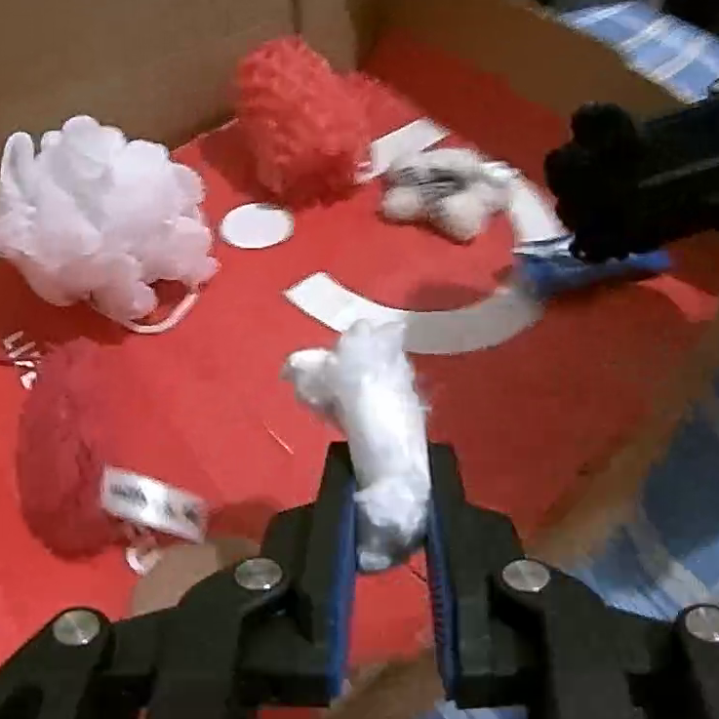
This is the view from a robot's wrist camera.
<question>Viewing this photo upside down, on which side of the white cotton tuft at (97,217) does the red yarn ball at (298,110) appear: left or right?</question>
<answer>left</answer>
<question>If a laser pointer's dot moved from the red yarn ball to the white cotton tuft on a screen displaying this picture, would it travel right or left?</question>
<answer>left</answer>
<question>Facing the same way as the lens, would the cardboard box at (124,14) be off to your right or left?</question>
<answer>left</answer>
